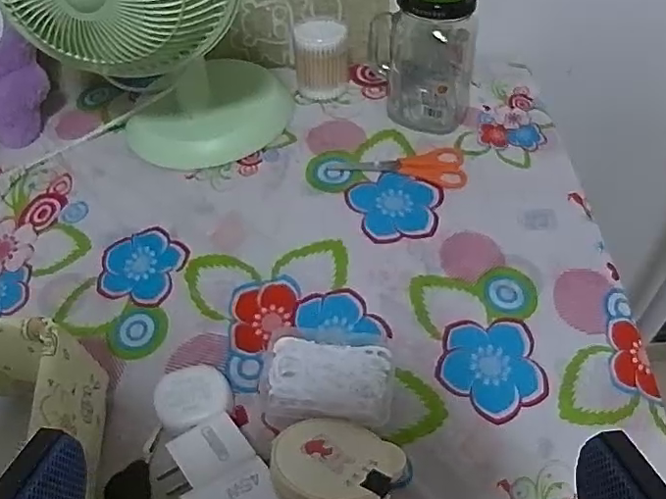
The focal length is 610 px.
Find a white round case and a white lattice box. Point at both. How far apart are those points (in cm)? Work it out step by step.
White round case: at (193, 397), depth ≈ 38.4 cm
White lattice box: at (329, 378), depth ≈ 39.3 cm
Difference in the image plane ≈ 9.0 cm
Depth difference = 39.3 - 38.4 = 0.9 cm
Distance = √(difference in the image plane² + depth difference²) = √(9.0² + 0.9²) = 9.0 cm
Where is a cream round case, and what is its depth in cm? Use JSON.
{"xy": [334, 461], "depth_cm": 34.9}
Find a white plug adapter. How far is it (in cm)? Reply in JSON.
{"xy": [228, 487], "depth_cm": 33.4}
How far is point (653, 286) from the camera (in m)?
1.035
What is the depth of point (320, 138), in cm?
58.0
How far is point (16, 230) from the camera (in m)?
0.520
